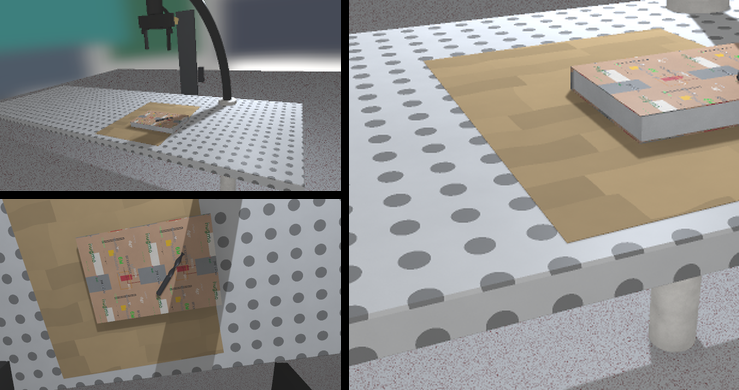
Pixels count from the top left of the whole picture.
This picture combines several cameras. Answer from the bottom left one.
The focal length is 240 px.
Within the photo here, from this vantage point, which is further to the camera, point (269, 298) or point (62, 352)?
point (62, 352)

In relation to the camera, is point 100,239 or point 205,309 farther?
point 205,309

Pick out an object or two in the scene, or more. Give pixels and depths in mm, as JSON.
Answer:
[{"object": "book", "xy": [145, 265], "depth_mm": 381}]

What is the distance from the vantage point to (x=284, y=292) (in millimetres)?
409

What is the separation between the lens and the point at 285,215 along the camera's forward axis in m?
0.379

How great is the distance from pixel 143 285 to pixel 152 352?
5.20 inches

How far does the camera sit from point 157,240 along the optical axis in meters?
0.371

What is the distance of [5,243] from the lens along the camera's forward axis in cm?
40.2

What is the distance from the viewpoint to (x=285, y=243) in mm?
390

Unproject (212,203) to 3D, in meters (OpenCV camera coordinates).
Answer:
(0.065, -0.142, 0.378)

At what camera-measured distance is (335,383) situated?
114.4 cm

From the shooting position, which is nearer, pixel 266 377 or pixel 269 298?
pixel 269 298

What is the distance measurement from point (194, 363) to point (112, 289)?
20.2 centimetres

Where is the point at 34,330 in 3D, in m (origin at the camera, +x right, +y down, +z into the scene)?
(-0.249, 0.066, 0.440)

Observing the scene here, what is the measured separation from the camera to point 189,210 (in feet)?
1.249

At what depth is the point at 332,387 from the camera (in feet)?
3.769

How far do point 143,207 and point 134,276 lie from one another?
0.361 feet

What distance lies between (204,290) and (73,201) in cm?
25.4
